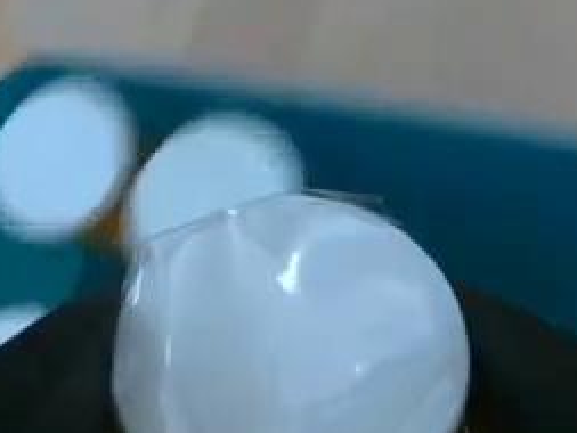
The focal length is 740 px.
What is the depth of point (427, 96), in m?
0.25
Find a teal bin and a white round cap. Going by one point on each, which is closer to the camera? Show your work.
Teal bin: at (521, 206), depth ≈ 18.2 cm
White round cap: at (60, 158), depth ≈ 21.0 cm
Depths: 18.2 < 21.0
Answer: teal bin
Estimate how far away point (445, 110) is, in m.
0.24
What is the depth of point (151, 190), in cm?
19.5
